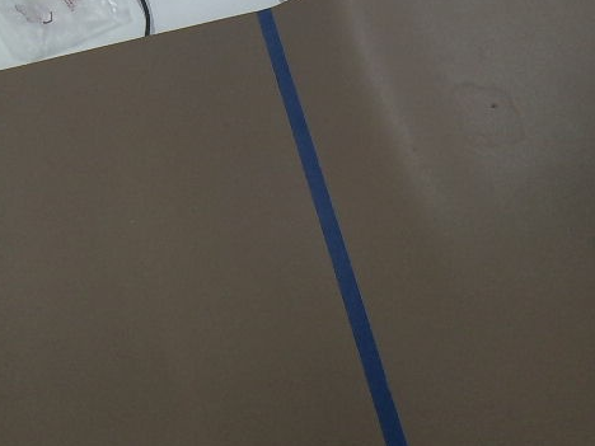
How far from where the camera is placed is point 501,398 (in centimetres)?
31.0

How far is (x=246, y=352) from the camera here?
0.32 metres

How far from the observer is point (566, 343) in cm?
31.9

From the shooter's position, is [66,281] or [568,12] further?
[568,12]

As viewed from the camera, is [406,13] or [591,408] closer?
[591,408]

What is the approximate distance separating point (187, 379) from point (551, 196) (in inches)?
9.16

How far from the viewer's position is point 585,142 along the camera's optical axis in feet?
1.19

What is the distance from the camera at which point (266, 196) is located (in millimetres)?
356

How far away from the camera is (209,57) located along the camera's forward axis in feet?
1.29

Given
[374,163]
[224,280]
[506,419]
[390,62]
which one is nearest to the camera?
[506,419]

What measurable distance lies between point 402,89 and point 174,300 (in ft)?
0.64

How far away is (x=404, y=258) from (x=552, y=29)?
0.19m

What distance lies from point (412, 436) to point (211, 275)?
0.14 m

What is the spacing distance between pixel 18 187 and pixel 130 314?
11.4 centimetres

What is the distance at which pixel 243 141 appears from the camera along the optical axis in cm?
37.0

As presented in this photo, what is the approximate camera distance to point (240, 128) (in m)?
0.37

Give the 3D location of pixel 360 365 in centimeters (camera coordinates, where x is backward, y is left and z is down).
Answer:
(-31.8, -3.3, 7.6)

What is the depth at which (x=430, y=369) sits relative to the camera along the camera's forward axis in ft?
1.04

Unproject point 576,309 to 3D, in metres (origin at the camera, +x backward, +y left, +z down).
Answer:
(-0.326, -0.151, 0.047)

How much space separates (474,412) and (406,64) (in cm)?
21.7

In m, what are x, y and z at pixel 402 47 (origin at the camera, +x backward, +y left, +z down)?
(-0.393, -0.069, -0.116)

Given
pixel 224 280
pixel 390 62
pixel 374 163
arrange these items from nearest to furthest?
pixel 224 280
pixel 374 163
pixel 390 62
